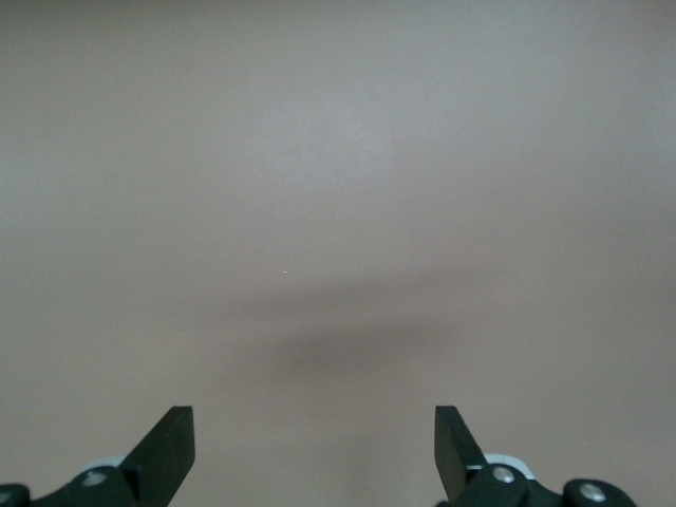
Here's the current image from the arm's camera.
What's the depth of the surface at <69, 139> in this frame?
Around 55.9 cm.
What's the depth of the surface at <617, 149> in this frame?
Around 55.5 cm.
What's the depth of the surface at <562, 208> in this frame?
Around 56.8 cm.
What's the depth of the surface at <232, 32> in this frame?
Around 53.5 cm.
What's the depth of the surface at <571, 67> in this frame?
Around 53.9 cm.
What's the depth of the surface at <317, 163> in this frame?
Around 56.1 cm.
